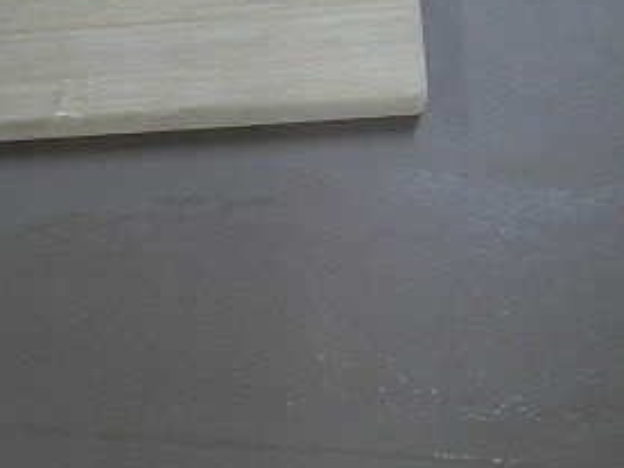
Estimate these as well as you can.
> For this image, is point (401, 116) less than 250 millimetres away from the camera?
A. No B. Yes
A.
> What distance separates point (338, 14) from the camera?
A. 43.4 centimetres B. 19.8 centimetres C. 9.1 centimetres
A.
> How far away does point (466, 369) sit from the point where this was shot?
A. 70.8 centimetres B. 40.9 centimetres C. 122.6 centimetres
B.
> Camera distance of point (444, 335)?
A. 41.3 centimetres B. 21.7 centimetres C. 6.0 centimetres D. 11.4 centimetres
A.
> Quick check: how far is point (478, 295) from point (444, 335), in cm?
2.1 centimetres
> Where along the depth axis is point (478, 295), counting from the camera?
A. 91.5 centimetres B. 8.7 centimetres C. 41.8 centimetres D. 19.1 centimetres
C.
